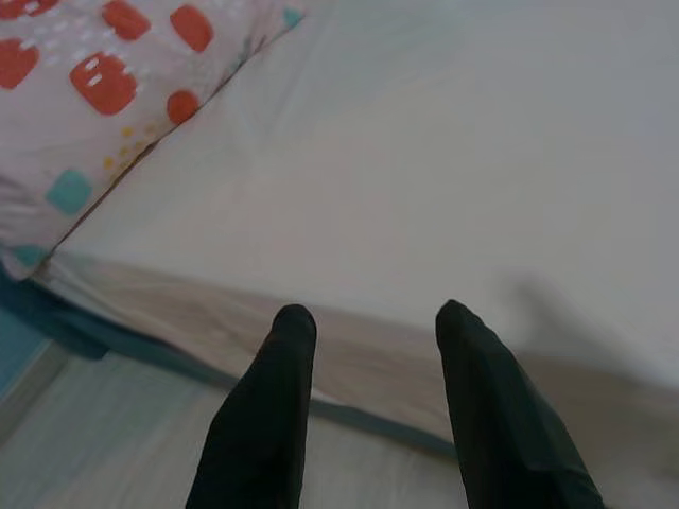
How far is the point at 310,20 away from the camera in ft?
2.168

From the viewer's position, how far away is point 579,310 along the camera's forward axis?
0.326 metres

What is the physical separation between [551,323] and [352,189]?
21.5cm

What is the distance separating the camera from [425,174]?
0.427 metres

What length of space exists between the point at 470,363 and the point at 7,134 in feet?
1.676

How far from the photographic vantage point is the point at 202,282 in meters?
0.400

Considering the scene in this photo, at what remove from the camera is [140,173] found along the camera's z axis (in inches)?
19.65

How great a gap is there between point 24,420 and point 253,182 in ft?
2.465

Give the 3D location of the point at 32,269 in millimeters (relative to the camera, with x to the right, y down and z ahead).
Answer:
(-368, 19, 509)

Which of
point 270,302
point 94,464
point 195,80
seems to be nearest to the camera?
point 270,302

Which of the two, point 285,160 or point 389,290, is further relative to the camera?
point 285,160

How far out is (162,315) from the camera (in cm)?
46.0

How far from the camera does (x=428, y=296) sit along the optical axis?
0.347m

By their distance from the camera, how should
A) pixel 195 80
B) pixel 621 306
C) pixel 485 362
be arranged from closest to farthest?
pixel 485 362 < pixel 621 306 < pixel 195 80

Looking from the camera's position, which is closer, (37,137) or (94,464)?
(37,137)

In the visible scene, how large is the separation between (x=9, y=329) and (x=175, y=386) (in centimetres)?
32.1

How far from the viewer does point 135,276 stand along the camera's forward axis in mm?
432

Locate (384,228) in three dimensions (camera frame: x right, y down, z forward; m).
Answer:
(0.038, -0.023, 0.393)

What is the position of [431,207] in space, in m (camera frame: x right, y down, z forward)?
(0.081, -0.043, 0.400)

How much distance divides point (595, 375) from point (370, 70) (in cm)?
43.2

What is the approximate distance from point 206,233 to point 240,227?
0.115 feet

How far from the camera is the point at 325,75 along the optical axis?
1.838ft
